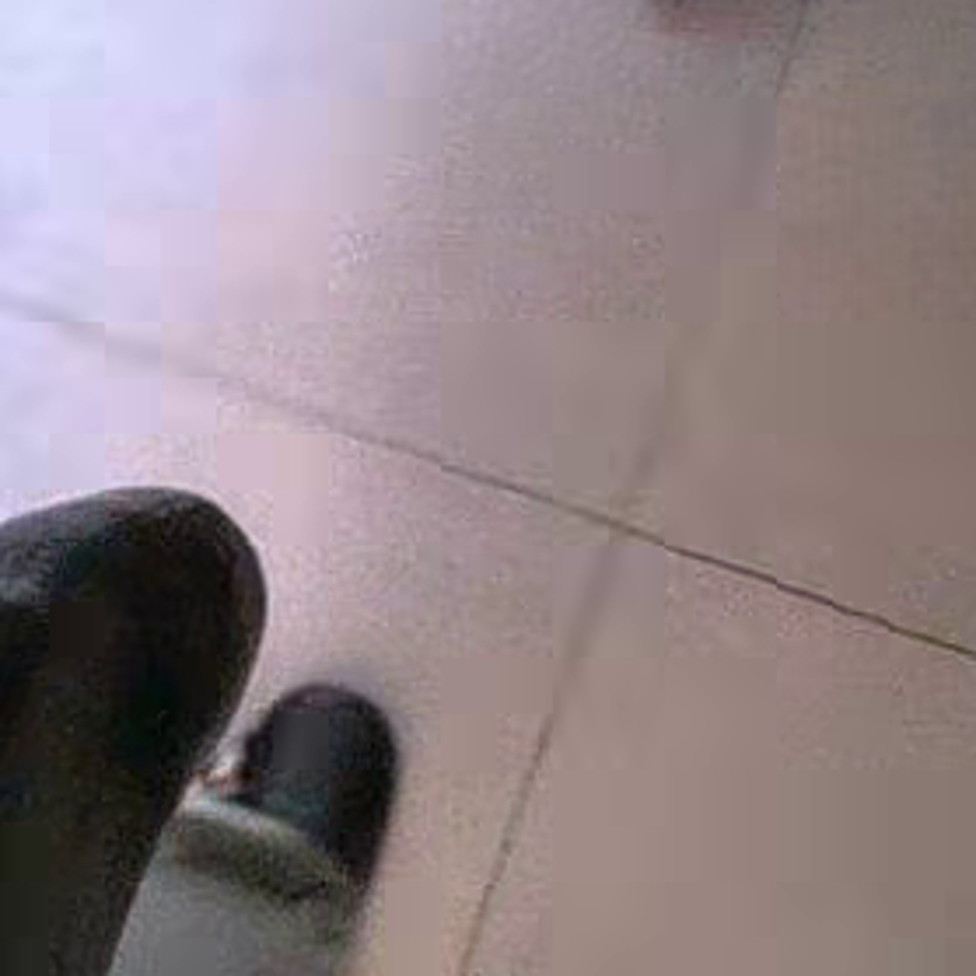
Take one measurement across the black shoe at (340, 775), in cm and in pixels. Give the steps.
Actual size ≈ 6.8 cm
Endpoints: (261, 723), (389, 808)
Size in the image = √((389 − 261)² + (808 − 723)²) = 154 px
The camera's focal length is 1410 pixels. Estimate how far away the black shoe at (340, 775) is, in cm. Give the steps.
Distance from the camera = focal length × actual size ÷ size in the image = 1410 × 6.8 ÷ 154 = 62.3 cm
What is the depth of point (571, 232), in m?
0.64
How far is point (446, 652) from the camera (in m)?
0.64
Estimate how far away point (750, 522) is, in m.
0.64
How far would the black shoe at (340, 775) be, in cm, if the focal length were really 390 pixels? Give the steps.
Distance from the camera = focal length × actual size ÷ size in the image = 390 × 6.8 ÷ 154 = 17.2 cm
